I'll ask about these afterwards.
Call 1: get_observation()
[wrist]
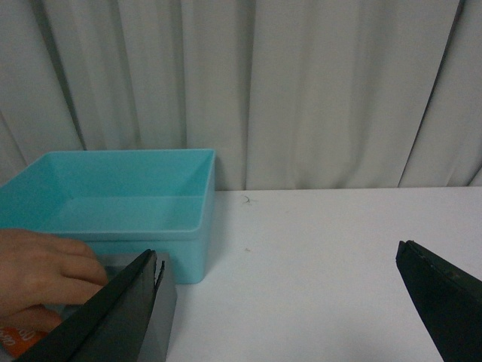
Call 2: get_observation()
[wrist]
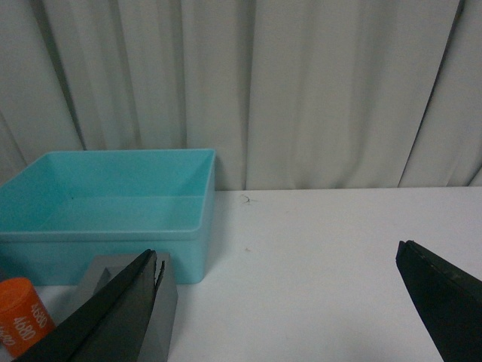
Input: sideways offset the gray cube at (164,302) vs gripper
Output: 9.1 cm to the left
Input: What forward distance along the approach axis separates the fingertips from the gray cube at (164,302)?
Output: 13.8 cm
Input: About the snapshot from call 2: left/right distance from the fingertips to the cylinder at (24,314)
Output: 23.0 cm to the left
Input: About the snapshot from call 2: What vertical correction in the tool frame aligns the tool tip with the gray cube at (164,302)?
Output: 19.9 cm down
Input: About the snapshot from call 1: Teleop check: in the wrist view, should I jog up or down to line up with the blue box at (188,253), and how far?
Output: 19.5 cm down
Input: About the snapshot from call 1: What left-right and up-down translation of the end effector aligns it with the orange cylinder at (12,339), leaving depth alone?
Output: 24.5 cm to the left and 22.3 cm down
